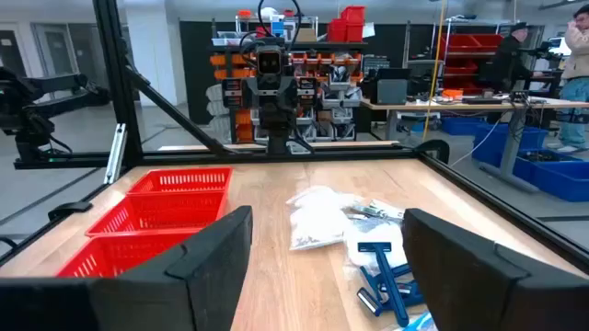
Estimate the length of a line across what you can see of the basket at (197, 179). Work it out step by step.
Physical span ≈ 15.2 cm
Opposite edges: (137, 182), (229, 178)
Span in the image = √((229 − 137)² + (182 − 178)²) = 92 px
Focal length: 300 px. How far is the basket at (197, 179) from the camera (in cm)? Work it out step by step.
Depth = focal length × physical span ÷ span in the image = 300 × 15.2 ÷ 92 = 49.6 cm
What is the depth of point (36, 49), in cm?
396.8
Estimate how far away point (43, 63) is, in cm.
402.8
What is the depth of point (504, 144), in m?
2.905
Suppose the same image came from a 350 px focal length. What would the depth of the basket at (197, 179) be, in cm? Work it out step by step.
Depth = focal length × physical span ÷ span in the image = 350 × 15.2 ÷ 92 = 57.8 cm
